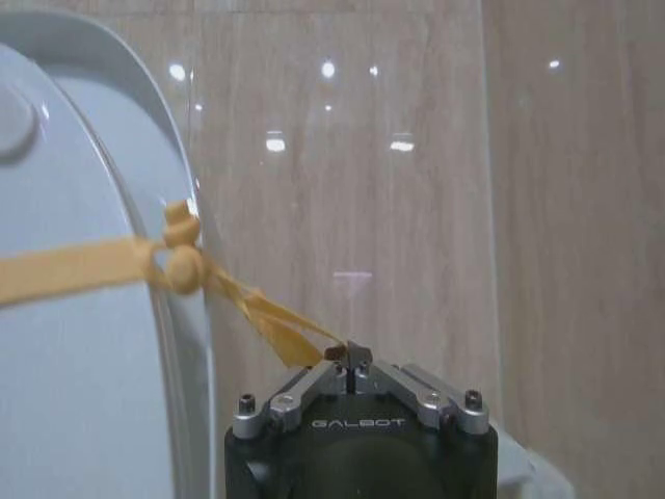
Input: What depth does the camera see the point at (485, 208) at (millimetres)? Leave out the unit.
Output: 598
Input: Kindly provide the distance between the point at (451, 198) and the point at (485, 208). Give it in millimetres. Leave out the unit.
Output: 62
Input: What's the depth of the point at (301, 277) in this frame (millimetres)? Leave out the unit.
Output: 590
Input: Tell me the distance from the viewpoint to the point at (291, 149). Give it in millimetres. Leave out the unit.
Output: 613
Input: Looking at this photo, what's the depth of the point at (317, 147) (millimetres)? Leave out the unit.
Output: 614
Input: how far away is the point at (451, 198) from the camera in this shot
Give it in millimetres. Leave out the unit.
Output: 601
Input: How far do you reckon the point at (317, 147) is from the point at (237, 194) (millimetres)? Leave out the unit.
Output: 159
